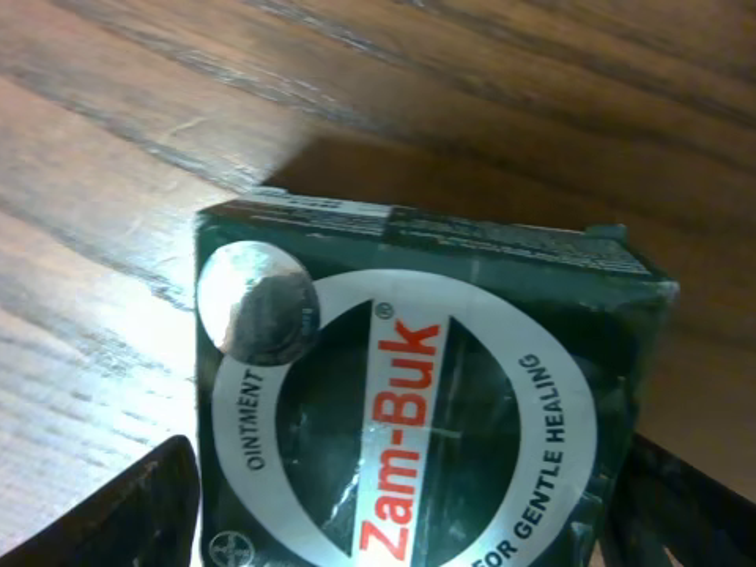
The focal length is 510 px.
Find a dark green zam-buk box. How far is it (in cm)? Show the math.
Position in the image: (426, 344)
Opposite edges: (199, 378), (641, 378)
Size in the image = 641 - 199 = 442 px
Physical size ≈ 5.9 cm
Distance from the camera = focal length * physical size / size in the image = 510 * 5.9 / 442 = 6.8 cm
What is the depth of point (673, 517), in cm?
6.8
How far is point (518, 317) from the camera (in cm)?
6.3
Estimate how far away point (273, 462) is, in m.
0.074
